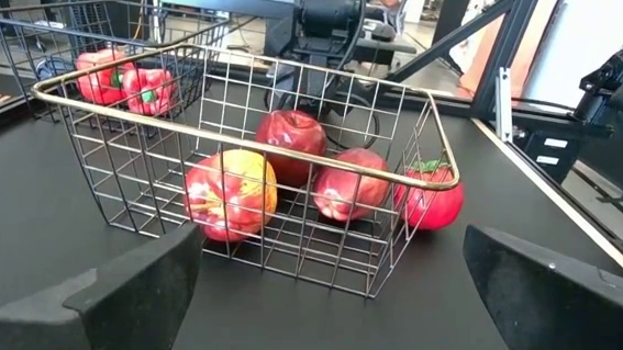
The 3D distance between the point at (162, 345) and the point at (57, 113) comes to 52.4 cm.
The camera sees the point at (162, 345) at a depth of 8.1 cm.
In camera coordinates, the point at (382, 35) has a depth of 109.2 cm.
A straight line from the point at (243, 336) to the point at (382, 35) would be 103.9 cm long.
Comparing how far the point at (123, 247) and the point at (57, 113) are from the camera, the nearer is the point at (123, 247).
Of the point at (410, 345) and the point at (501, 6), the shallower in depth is the point at (410, 345).
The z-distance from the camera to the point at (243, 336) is 24.3 cm.
